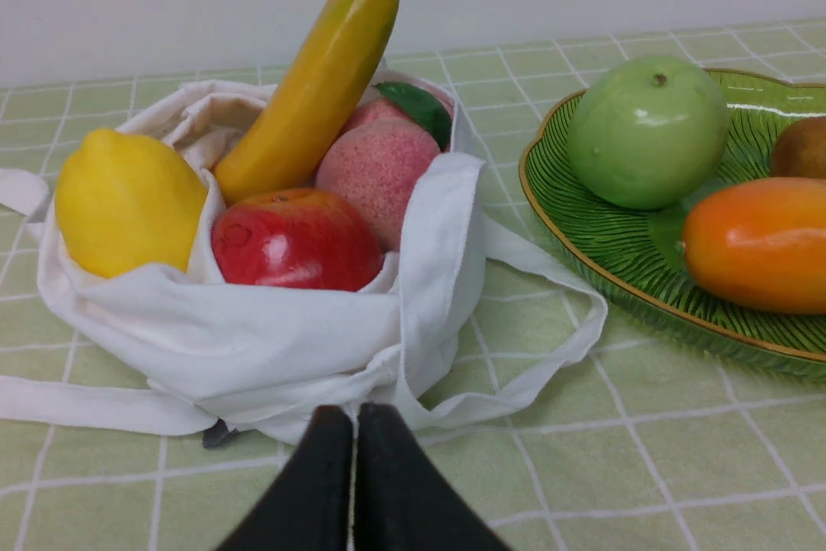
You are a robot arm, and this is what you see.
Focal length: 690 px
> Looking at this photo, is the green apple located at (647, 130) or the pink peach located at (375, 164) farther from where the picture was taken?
green apple
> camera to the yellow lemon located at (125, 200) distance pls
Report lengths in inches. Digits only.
10.7
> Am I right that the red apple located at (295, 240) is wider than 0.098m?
No
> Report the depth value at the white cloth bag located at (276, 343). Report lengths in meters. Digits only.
0.238
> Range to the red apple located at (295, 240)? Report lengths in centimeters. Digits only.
25.2
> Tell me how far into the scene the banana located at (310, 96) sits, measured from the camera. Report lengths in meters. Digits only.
0.295
